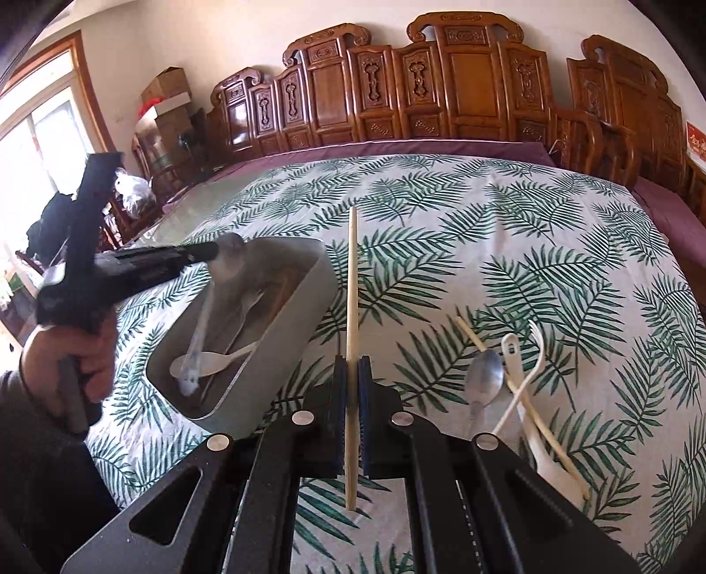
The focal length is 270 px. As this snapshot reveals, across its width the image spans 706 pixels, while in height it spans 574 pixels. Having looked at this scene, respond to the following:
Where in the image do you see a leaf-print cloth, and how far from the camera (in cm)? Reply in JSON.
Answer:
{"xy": [507, 247], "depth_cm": 28.1}

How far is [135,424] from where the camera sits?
215mm

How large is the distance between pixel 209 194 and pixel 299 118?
2.698 ft

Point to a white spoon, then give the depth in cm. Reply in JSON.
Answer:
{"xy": [528, 424], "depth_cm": 15.0}

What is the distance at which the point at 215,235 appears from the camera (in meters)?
0.488

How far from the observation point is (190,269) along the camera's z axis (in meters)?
0.418

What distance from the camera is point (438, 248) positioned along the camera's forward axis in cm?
30.5

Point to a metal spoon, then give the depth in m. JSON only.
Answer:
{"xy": [483, 375], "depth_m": 0.182}

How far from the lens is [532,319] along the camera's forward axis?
20.9cm

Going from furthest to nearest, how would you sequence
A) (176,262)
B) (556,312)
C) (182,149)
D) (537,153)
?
(182,149) → (537,153) → (556,312) → (176,262)

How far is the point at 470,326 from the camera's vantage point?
223mm

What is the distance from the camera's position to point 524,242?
280 millimetres

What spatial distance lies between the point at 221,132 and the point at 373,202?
1.758 meters

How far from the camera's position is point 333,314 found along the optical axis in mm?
270

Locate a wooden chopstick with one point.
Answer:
(351,282)

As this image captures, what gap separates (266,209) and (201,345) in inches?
13.54

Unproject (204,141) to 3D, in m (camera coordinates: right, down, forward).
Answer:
(-1.084, -1.157, 1.551)

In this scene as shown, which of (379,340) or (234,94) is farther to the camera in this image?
(234,94)

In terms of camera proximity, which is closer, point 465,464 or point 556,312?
point 465,464

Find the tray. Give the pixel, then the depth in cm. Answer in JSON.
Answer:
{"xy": [305, 309], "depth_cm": 23.7}

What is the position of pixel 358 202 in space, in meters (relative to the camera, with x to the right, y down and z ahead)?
(0.012, -0.158, 0.431)

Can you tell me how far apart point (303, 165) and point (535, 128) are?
96.1 cm
